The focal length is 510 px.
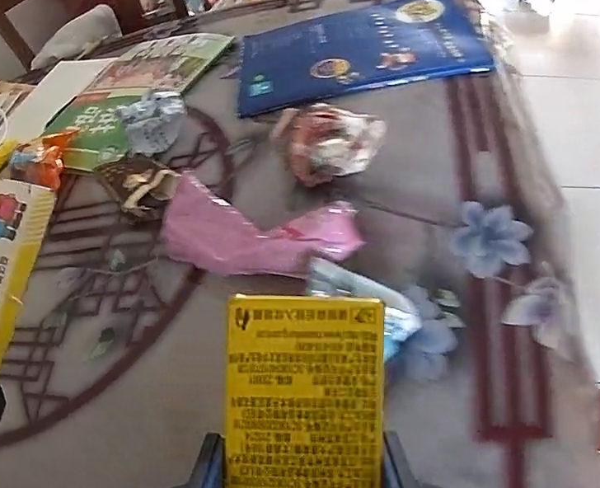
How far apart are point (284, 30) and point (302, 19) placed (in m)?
0.053

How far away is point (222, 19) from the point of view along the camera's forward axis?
2.229 ft

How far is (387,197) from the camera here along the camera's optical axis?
14.62 inches

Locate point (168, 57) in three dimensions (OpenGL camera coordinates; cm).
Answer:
(-16.6, 24.4, -60.9)

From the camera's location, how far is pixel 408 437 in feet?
0.832

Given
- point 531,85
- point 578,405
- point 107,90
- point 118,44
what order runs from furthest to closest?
point 531,85 > point 118,44 > point 107,90 > point 578,405

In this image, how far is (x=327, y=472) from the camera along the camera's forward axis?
105 mm

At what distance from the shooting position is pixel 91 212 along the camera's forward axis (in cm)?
46.0

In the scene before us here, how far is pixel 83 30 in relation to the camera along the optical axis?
875mm

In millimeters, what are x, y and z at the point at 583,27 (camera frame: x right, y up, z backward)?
(1223, 1001, -1843)

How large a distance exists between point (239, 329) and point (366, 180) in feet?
0.931

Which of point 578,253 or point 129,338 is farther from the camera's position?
point 578,253

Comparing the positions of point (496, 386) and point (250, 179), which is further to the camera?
point (250, 179)

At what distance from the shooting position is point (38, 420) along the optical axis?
1.056 ft

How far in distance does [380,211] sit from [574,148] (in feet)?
4.295

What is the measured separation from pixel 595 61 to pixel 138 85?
180.6cm

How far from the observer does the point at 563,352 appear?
26.1 cm

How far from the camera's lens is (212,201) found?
0.340 m

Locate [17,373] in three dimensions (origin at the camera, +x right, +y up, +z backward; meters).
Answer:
(-0.230, -0.098, -0.356)

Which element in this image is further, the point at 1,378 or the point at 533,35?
the point at 533,35

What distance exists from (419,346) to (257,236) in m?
0.127

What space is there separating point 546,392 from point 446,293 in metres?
0.089

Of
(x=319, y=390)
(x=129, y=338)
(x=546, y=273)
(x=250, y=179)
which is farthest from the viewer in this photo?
(x=250, y=179)
